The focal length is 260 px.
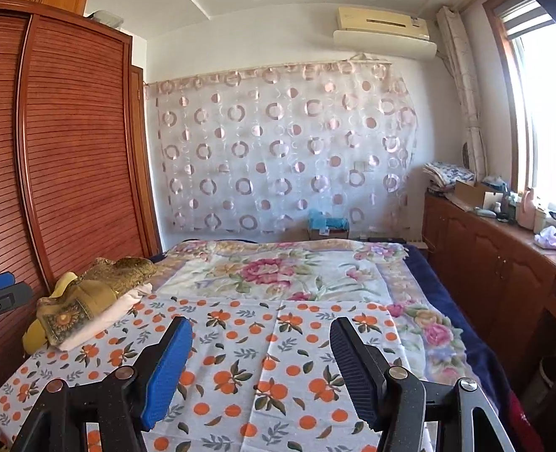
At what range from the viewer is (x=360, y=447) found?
19.3 cm

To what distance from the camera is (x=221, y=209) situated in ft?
7.070

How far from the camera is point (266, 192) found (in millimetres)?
2083

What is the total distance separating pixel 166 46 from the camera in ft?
5.935

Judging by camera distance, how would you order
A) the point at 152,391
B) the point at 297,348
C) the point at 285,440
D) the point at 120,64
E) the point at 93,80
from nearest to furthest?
the point at 152,391 < the point at 285,440 < the point at 297,348 < the point at 93,80 < the point at 120,64

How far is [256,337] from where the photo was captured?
391 mm

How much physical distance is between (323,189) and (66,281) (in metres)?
1.818

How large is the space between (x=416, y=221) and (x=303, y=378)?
6.579 ft

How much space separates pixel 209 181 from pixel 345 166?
1105mm

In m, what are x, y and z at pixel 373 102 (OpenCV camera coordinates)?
(0.750, -0.973, 1.772)

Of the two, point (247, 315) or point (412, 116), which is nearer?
point (247, 315)

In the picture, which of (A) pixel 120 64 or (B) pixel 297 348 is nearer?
(B) pixel 297 348

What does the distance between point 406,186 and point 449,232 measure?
20.89 inches

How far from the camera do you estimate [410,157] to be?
182.7 centimetres

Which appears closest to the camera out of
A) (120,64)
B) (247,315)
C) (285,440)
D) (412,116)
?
(285,440)

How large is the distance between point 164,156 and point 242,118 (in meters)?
0.753

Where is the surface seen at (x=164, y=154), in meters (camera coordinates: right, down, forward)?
(-0.977, -0.645, 2.071)

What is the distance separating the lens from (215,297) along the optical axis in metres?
0.511

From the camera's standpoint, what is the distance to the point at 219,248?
1462 mm

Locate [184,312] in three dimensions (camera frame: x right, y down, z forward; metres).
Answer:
(-0.181, 0.166, 0.461)

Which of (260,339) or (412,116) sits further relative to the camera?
(412,116)

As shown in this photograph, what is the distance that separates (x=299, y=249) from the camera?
55.79 inches

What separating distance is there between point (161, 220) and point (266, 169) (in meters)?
1.088
